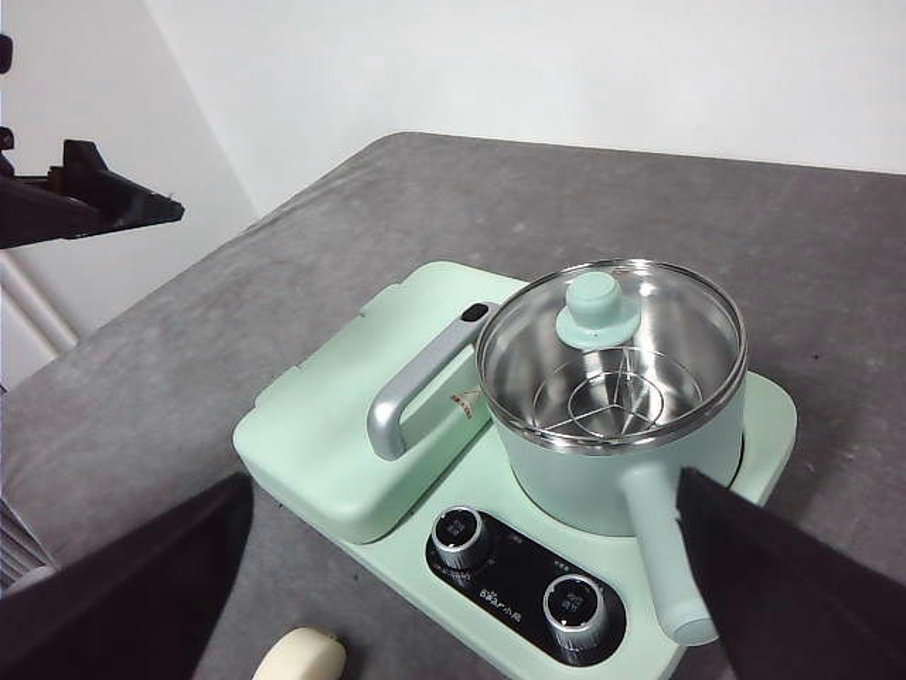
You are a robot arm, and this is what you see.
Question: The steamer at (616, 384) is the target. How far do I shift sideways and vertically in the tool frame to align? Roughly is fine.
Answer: Go 9 cm right and 10 cm down.

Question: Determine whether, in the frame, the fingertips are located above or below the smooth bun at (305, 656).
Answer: In the frame, the fingertips are above the smooth bun at (305, 656).

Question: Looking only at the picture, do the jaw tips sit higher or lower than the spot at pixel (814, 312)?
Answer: In the picture, the jaw tips appear lower than the spot at pixel (814, 312).

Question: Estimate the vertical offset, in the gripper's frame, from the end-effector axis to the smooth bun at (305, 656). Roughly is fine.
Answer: Target offset 26 cm down.

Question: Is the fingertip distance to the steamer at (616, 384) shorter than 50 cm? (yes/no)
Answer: yes

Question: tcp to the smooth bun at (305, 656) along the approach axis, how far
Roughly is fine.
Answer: 20 cm ahead.

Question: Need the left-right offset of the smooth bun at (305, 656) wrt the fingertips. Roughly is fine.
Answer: Roughly 10 cm left.

